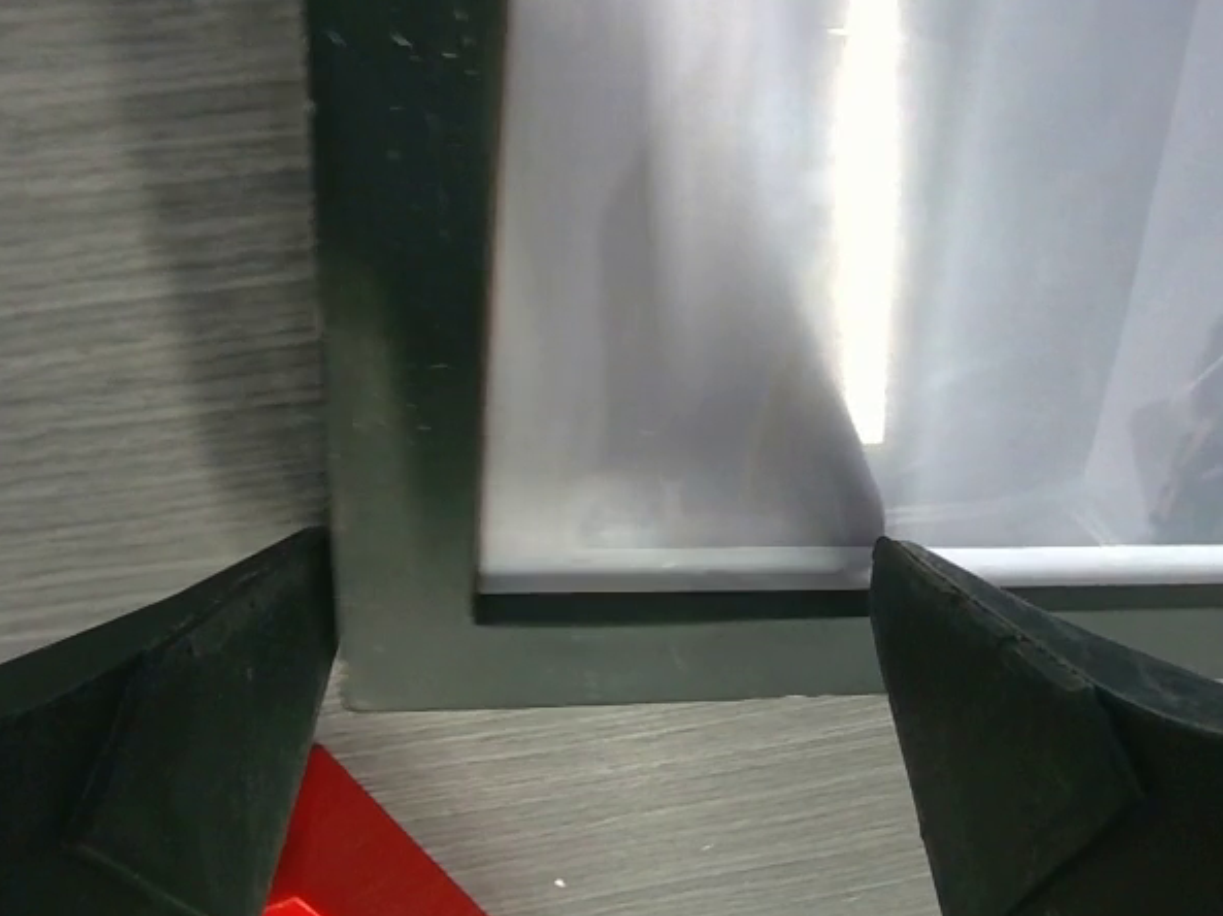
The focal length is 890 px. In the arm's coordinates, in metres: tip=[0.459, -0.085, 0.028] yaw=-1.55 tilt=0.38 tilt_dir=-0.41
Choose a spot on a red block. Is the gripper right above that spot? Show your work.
Red block: pixel (355, 877)
Spot straight below the gripper: (603, 540)
Offset right in the picture ≈ -0.050 m
Offset up in the picture ≈ -0.069 m
Picture right, in the arm's axes = (cos(yaw), sin(yaw)) = (cos(-1.55), sin(-1.55)) = (0.021, -1.000)
Picture up, in the arm's axes = (-sin(yaw), cos(yaw)) = (1.000, 0.021)
Move = offset right · picture right + offset up · picture up = -0.050 · (0.021, -1.000) + (-0.069) · (1.000, 0.021) = (-0.070, 0.049) m
Target = tip + move = (0.459, -0.085) + (-0.070, 0.049) = (0.389, -0.036) m
Distance to move = √((-0.070)² + 0.049²) = 0.085 m
Lined up (within 0.02 m)? 0.085 ≥ 0.02, so no
